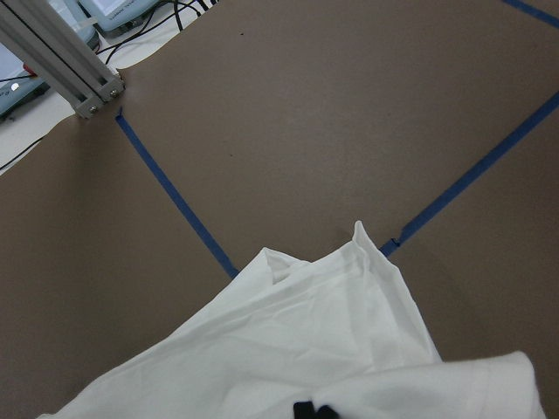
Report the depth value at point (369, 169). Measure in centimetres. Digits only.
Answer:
38.0
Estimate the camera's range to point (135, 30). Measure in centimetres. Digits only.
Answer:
73.6
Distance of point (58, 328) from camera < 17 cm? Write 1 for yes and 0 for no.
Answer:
0
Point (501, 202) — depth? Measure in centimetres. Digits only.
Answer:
33.5
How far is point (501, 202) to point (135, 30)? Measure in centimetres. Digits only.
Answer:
68.1
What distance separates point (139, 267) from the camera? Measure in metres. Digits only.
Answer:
0.406
